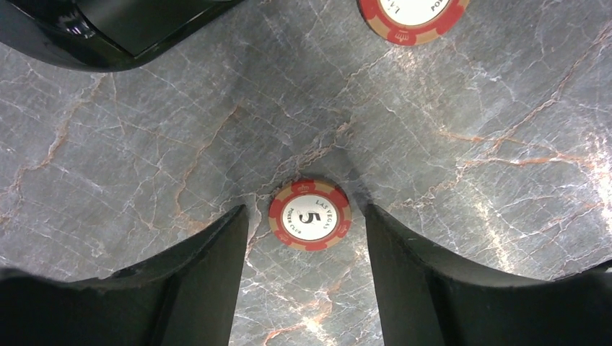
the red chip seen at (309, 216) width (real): 3.9 centimeters.
